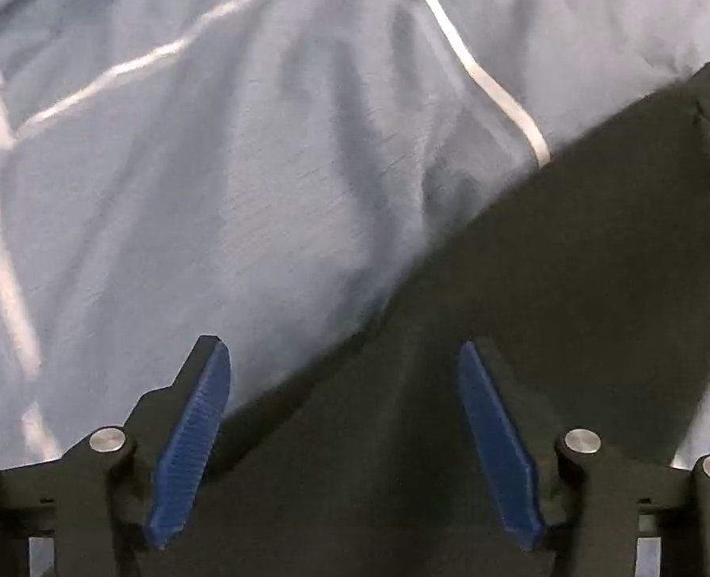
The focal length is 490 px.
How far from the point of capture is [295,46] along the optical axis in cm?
26.4

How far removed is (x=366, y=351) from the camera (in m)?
0.22

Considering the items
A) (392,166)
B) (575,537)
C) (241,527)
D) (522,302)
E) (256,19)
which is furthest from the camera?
(256,19)

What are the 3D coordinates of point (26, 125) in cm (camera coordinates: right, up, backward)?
(-22.8, 10.5, -27.0)

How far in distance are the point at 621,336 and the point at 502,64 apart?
0.17 metres

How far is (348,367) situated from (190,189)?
12.4 cm

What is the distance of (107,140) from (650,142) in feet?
1.08

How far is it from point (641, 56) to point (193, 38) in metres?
0.31

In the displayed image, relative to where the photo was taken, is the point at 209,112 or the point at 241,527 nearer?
the point at 241,527

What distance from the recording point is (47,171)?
262 mm

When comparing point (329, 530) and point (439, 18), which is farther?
point (439, 18)

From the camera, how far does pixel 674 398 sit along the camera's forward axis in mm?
206

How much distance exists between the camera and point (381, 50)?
257 millimetres

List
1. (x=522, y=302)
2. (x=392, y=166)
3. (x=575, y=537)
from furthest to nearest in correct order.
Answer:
(x=392, y=166)
(x=522, y=302)
(x=575, y=537)

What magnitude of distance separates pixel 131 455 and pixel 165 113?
0.832 ft

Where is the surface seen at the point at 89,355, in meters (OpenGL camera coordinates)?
(-0.139, -0.039, -0.231)

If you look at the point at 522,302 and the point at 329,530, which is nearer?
the point at 329,530

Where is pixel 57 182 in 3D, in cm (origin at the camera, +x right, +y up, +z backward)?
(-18.6, 6.1, -26.1)

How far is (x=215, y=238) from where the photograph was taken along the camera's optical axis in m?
0.23

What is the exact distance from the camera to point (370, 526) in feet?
0.63

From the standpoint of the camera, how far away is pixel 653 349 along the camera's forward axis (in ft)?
0.69

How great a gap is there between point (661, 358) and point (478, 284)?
0.10m

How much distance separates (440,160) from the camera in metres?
0.24
